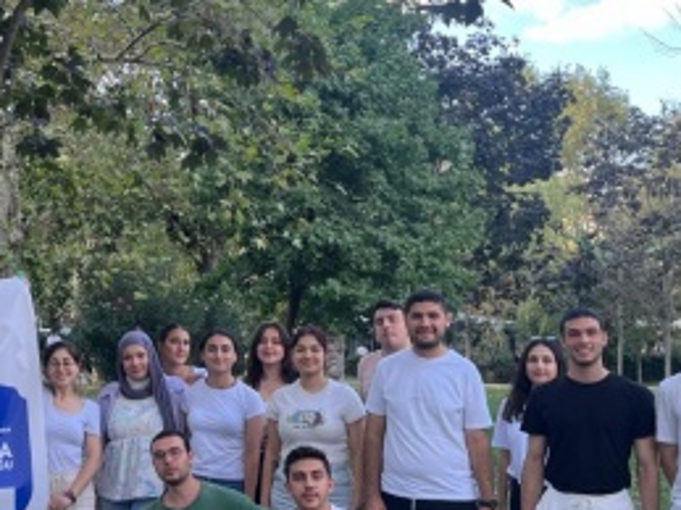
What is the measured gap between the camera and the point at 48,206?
49.1 feet

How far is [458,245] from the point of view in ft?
66.3

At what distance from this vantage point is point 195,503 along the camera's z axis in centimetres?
555

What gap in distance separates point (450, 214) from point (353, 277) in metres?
2.54

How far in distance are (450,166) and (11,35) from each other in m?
15.5

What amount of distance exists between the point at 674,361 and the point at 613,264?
7.81 m

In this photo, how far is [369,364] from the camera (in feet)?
24.0

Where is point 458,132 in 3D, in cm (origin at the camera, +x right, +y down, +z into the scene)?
(196, -207, 2167)

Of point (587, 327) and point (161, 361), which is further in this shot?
point (161, 361)

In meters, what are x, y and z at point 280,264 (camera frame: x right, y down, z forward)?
(-0.89, 0.13, 18.33)

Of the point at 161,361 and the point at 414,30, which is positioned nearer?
the point at 161,361

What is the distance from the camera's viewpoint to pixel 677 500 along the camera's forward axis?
521cm

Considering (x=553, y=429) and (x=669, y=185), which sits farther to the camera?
(x=669, y=185)

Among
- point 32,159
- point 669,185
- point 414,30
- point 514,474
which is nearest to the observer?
point 514,474

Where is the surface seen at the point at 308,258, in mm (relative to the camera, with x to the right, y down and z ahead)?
(-472, 56, 18285)

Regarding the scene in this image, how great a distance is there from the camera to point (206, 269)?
18544mm

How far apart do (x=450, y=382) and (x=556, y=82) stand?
79.7 ft

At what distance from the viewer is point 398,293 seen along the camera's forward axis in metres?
19.3

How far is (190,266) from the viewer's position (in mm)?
20775

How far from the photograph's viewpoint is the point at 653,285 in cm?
3498

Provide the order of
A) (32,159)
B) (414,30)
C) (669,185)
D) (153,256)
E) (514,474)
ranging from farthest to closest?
(669,185) → (414,30) → (153,256) → (32,159) → (514,474)

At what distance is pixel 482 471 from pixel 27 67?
14.4 feet

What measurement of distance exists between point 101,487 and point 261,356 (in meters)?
1.09
